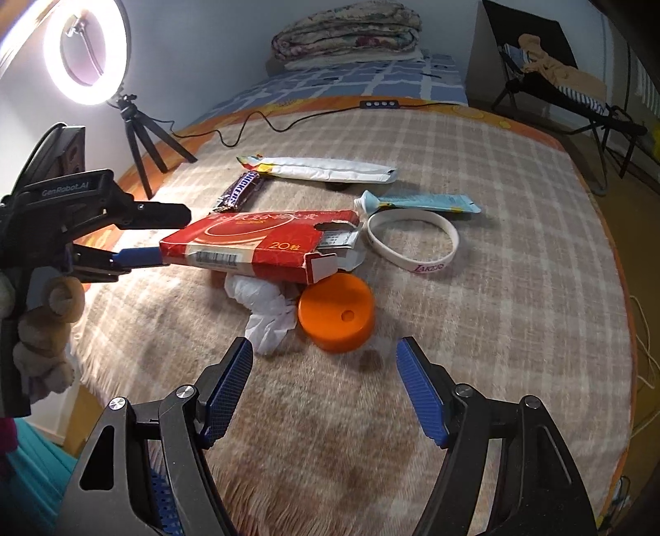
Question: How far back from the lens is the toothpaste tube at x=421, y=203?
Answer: 192 millimetres

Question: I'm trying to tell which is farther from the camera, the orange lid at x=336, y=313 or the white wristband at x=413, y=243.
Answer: the white wristband

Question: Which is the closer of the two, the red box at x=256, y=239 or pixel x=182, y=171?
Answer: the red box at x=256, y=239

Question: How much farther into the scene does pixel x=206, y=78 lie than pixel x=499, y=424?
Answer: 742 millimetres

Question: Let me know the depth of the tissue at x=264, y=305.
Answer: 161 millimetres

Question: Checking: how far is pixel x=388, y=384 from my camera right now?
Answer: 138 millimetres

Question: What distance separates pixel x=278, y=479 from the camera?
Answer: 115 millimetres

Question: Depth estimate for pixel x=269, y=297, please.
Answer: 162 millimetres

